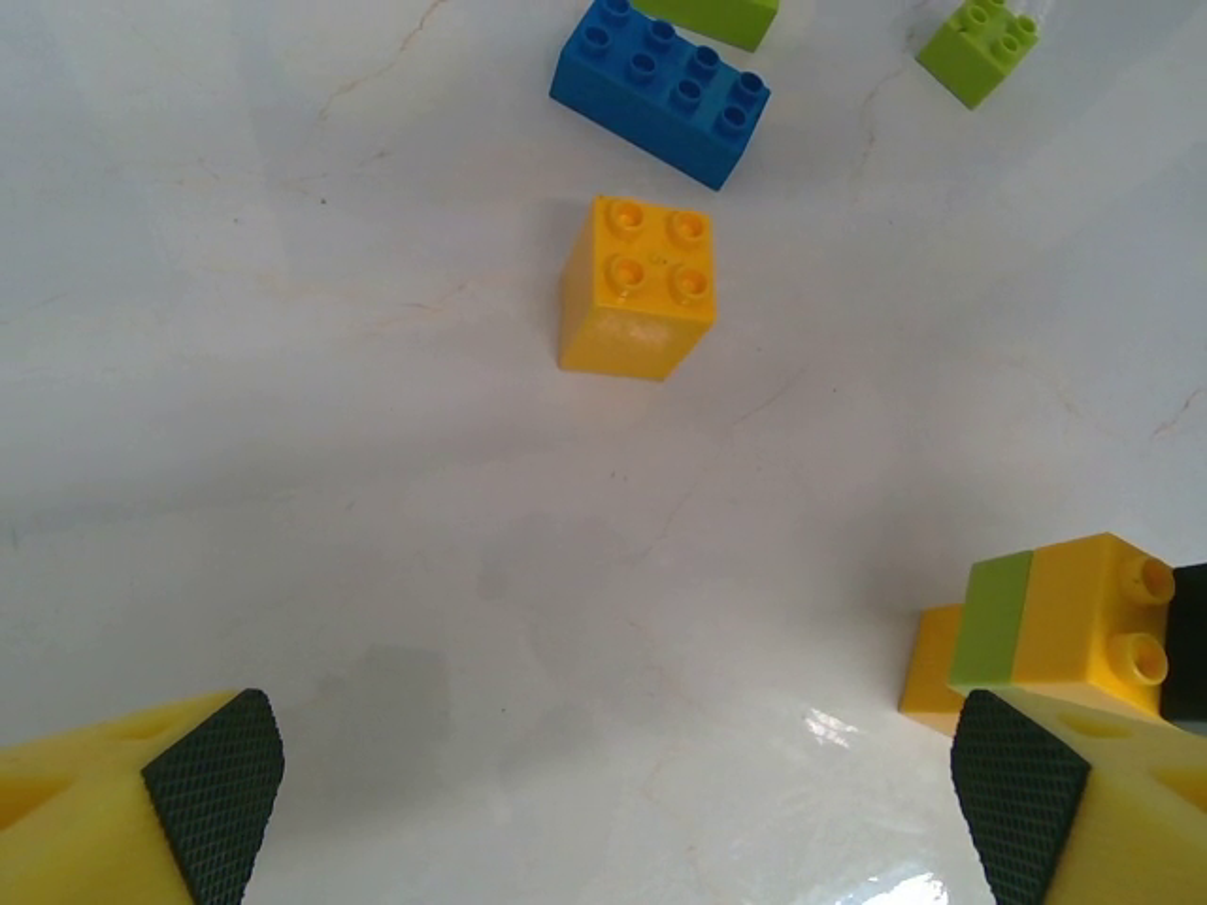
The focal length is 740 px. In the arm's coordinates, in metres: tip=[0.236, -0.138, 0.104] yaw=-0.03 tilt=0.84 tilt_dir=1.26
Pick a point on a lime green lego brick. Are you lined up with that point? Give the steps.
Lime green lego brick: at (983, 664)
Spot straight below the gripper: (504, 727)
Gap right in the image ≈ 0.099 m
Gap up in the image ≈ 0.011 m
Image right, in the arm's axes = (cos(yaw), sin(yaw)) = (cos(-0.03), sin(-0.03)) = (1.000, -0.030)
Image up, in the arm's axes = (-sin(yaw), cos(yaw)) = (0.030, 1.000)
Move = gap right × image right + gap up × image up = 0.099 × (1.000, -0.030) + 0.011 × (0.030, 1.000) = (0.099, 0.008) m
Target = tip + move = (0.236, -0.138) + (0.099, 0.008) = (0.335, -0.130) m
Distance to move = √(0.099² + 0.008²) = 0.099 m
Lined up (within 0.02 m)? 0.099 ≥ 0.02, so no
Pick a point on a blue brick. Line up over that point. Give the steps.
Blue brick: at (664, 93)
Spot straight below the gripper: (504, 727)
Gap right in the image ≈ 0.040 m
Gap up in the image ≈ 0.181 m
Image right, in the arm's axes = (cos(yaw), sin(yaw)) = (cos(-0.03), sin(-0.03)) = (1.000, -0.030)
Image up, in the arm's axes = (-sin(yaw), cos(yaw)) = (0.030, 1.000)
Move = gap right × image right + gap up × image up = 0.040 × (1.000, -0.030) + 0.181 × (0.030, 1.000) = (0.045, 0.180) m
Target = tip + move = (0.236, -0.138) + (0.045, 0.180) = (0.281, 0.042) m
Distance to move = √(0.045² + 0.180²) = 0.186 m
Already lined up (within 0.02 m)? 0.186 ≥ 0.02, so no
